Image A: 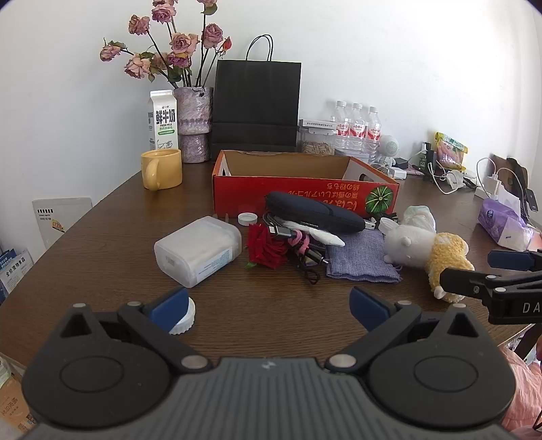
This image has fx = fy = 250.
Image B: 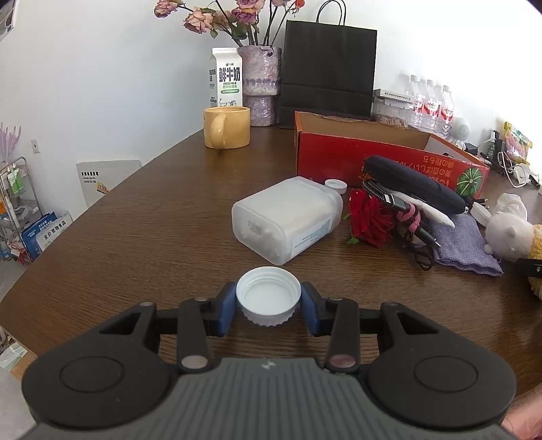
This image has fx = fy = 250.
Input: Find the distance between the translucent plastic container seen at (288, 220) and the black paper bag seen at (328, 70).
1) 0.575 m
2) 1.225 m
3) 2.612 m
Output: 1
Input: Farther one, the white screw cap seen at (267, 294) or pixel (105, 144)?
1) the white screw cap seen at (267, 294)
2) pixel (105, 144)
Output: 2
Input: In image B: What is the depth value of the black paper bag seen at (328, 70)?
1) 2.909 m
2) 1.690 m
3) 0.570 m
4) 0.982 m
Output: 3
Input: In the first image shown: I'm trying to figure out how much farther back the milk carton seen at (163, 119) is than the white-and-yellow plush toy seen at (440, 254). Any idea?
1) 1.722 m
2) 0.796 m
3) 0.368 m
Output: 3
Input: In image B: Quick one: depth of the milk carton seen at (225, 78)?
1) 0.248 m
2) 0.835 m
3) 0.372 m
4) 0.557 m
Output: 4
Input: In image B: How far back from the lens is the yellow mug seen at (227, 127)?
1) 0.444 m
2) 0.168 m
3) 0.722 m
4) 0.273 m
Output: 1
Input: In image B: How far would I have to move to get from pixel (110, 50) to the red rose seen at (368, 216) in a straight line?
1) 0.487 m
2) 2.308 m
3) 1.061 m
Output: 3
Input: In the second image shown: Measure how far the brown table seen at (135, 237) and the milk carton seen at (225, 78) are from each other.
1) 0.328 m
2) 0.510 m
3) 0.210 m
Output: 2
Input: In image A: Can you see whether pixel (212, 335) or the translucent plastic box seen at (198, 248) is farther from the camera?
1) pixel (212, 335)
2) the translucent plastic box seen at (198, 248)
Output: 2
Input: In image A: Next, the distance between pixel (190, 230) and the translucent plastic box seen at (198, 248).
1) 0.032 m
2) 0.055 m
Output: 1
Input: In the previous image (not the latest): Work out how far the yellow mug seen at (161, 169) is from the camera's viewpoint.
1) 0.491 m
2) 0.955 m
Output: 1
